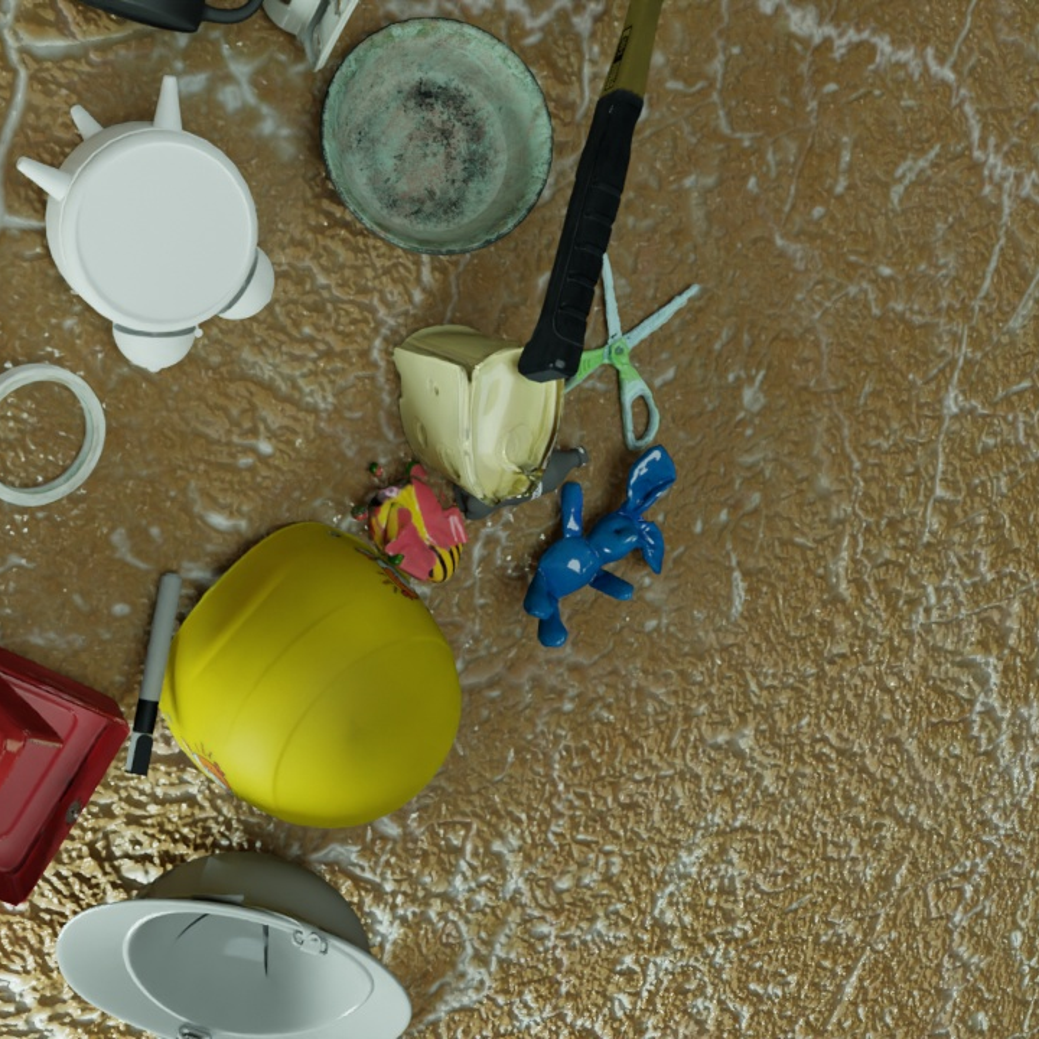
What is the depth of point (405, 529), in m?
0.959
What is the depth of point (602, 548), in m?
1.012
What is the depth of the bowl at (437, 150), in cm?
89.3
